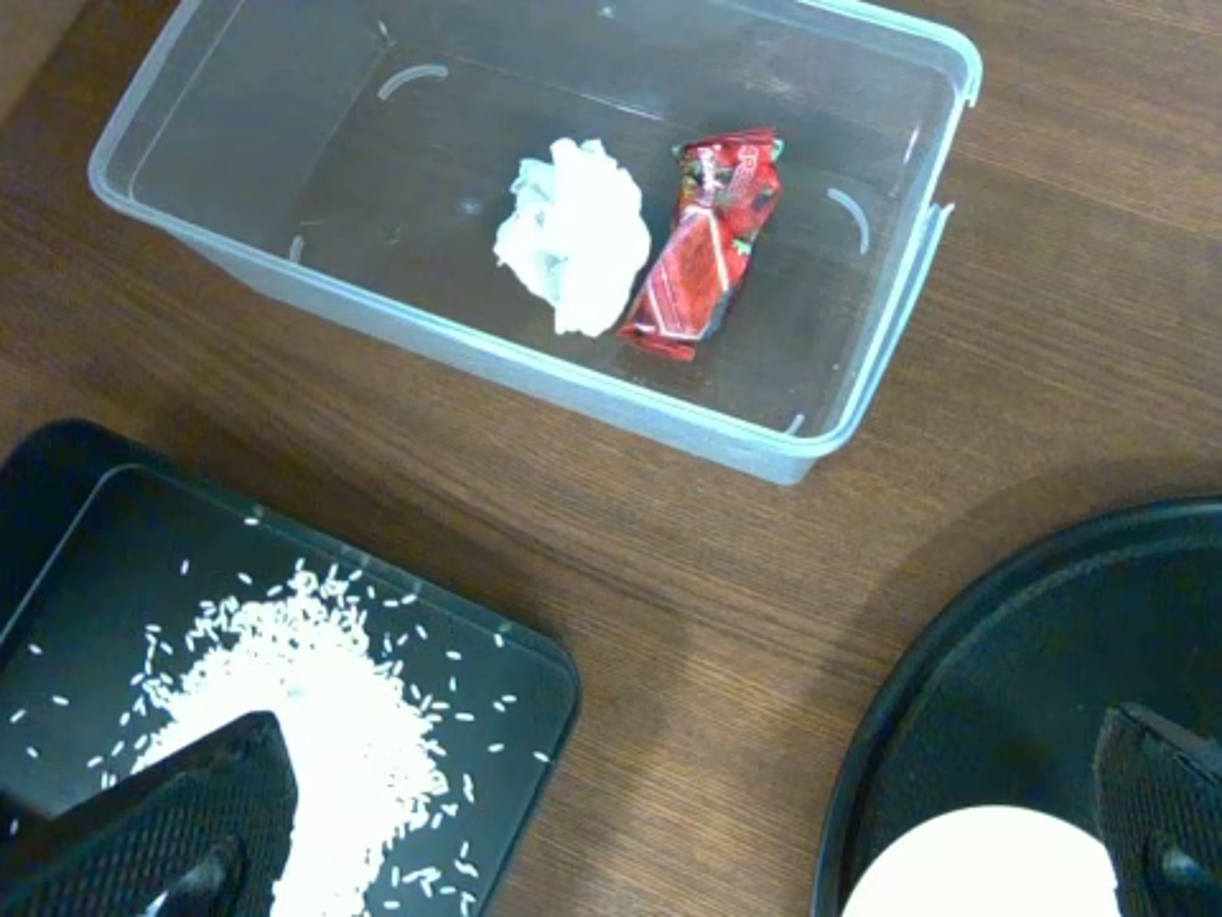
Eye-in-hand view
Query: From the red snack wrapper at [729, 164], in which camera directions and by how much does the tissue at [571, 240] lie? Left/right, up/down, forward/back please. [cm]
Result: 7.2cm left; 4.2cm down; 2.1cm back
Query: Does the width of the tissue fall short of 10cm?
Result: yes
